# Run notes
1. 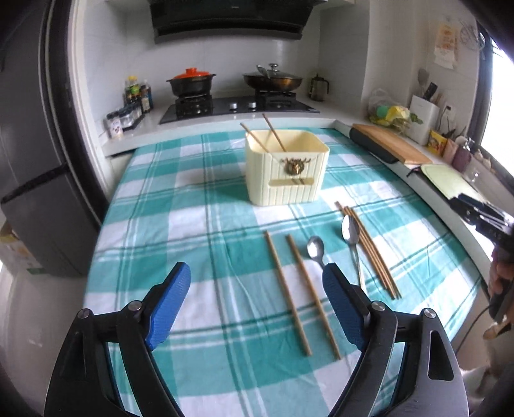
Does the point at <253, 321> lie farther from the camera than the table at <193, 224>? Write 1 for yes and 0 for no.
0
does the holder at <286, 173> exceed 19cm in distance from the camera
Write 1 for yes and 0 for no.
1
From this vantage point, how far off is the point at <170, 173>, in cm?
52.4
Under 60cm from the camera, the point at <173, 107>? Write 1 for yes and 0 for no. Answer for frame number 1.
0
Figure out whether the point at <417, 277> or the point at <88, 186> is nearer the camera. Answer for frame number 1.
point at <417, 277>
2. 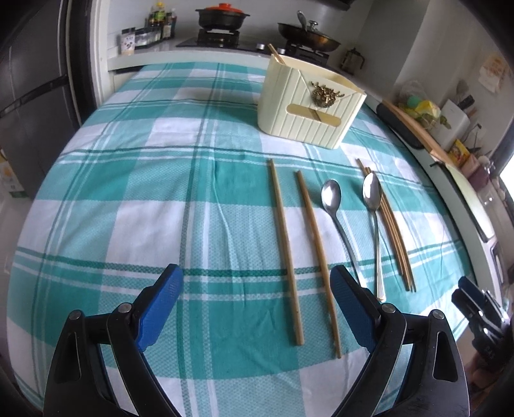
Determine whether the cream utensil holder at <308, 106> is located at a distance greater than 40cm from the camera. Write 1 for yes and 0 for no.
0
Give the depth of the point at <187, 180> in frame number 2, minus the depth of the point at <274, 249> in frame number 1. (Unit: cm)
-11.3
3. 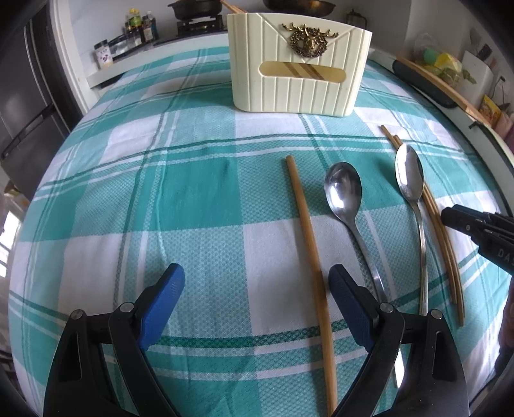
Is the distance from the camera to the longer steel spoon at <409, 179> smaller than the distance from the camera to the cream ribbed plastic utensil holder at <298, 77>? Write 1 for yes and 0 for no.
1
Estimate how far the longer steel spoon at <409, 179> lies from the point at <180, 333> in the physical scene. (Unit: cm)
22.9
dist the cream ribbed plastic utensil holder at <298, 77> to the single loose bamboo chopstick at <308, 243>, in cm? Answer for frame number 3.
17.9
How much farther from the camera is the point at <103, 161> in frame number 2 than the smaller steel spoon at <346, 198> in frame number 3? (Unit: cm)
7.6
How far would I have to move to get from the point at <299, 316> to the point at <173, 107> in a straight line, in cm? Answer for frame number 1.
112.2
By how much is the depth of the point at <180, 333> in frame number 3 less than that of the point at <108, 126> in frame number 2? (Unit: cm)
15.8
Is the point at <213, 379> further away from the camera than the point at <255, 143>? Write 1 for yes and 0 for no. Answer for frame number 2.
0
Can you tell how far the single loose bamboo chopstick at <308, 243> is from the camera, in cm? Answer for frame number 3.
12.8
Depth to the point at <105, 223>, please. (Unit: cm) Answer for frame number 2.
16.9
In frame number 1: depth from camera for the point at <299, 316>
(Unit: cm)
25.2
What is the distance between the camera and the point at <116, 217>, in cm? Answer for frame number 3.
14.3
